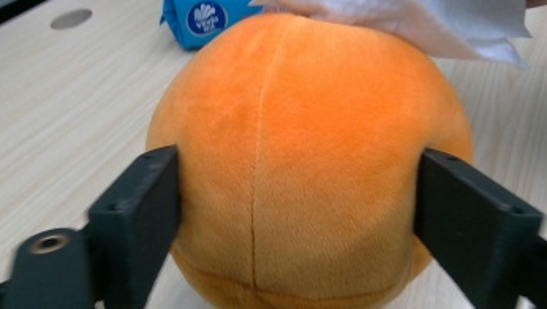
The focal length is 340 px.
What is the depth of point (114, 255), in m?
0.063
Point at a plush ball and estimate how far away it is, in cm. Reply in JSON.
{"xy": [307, 108], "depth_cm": 7.9}
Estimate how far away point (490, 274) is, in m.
0.066
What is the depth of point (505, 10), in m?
0.125
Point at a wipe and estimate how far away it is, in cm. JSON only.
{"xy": [457, 13], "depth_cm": 12.1}
